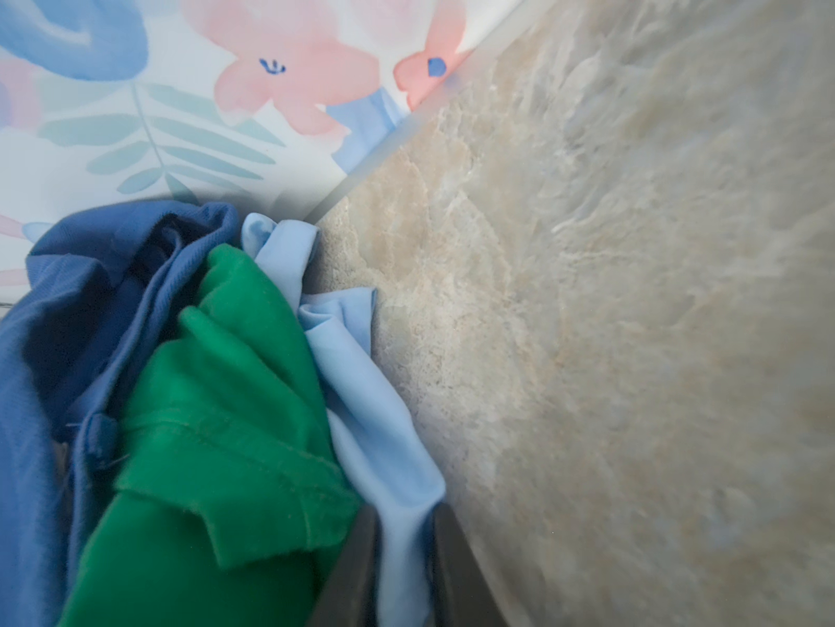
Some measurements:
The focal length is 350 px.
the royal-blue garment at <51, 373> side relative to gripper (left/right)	left
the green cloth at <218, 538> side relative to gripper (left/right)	left
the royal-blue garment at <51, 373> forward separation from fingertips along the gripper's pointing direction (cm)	5.3
